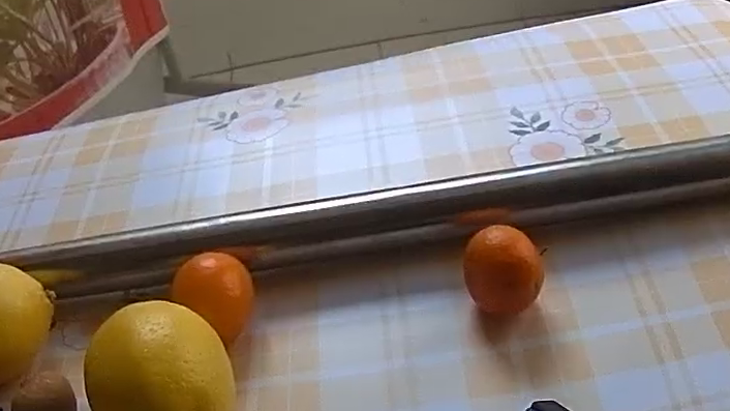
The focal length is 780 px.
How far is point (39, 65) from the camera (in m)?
1.096
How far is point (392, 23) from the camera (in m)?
1.451
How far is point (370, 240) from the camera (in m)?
0.337
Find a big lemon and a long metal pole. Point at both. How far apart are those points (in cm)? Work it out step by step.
Big lemon: at (158, 380), depth ≈ 26.4 cm
Long metal pole: at (200, 235), depth ≈ 34.7 cm
Difference in the image plane ≈ 5.0 cm
Depth difference = 34.7 - 26.4 = 8.3 cm
Straight-line distance = √(difference in the image plane² + depth difference²) = √(5.0² + 8.3²) = 9.7 cm
